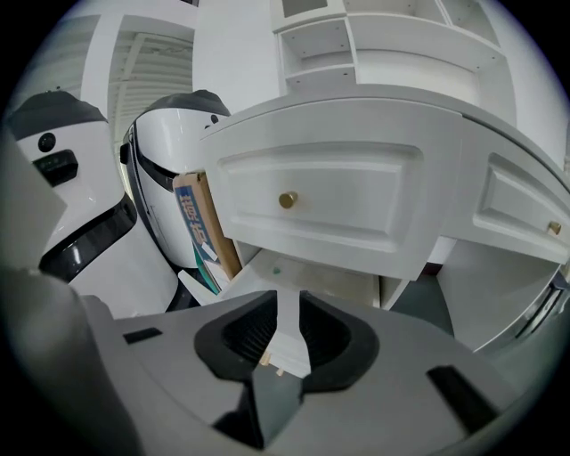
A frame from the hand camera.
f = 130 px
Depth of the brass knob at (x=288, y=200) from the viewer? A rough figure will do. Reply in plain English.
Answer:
The brass knob at (x=288, y=200) is at a depth of 15 centimeters.
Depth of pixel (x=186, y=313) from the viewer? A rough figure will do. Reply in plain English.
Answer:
Pixel (x=186, y=313) is at a depth of 6 centimeters.
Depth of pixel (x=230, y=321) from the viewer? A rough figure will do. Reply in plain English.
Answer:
Pixel (x=230, y=321) is at a depth of 6 centimeters.
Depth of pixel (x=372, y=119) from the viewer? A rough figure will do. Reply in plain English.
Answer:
Pixel (x=372, y=119) is at a depth of 10 centimeters.
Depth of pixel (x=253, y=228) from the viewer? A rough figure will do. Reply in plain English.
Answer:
Pixel (x=253, y=228) is at a depth of 24 centimeters.
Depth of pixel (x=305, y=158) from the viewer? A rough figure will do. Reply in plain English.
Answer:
Pixel (x=305, y=158) is at a depth of 15 centimeters.
